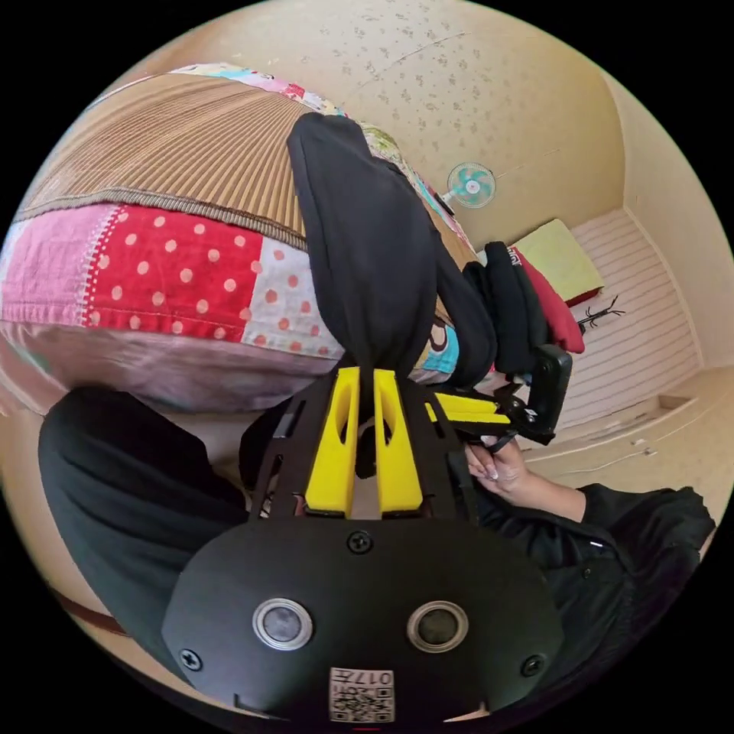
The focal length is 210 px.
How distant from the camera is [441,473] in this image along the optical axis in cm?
6.9

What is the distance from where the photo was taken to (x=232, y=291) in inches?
6.31

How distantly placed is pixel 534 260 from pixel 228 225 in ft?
10.580

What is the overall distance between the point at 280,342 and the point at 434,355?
1.007 feet

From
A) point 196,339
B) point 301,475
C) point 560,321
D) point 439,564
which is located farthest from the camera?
point 560,321

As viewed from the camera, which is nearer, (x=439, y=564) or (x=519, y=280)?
(x=439, y=564)

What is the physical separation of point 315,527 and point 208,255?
20.8cm

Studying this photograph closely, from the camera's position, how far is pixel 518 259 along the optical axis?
0.676 metres

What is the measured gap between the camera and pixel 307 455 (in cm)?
7.4

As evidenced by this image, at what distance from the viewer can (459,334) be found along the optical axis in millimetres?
497

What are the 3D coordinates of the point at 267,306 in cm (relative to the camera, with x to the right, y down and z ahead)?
(-9.7, -6.6, 18.8)

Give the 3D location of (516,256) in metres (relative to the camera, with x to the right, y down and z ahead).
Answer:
(0.593, -0.480, 0.680)

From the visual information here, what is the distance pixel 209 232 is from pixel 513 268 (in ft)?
3.001

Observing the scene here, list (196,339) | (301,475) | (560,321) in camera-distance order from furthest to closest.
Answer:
1. (560,321)
2. (196,339)
3. (301,475)

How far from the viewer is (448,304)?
484 millimetres

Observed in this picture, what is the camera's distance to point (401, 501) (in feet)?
0.206

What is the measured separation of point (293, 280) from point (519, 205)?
297.9 cm

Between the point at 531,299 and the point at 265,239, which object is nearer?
the point at 265,239

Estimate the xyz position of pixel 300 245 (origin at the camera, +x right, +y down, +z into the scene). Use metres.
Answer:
(-0.074, -0.139, 0.202)

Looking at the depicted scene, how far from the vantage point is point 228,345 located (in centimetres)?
18.2

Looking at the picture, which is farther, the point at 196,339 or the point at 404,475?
the point at 196,339

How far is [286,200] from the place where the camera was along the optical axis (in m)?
0.200

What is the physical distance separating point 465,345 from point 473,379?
148mm
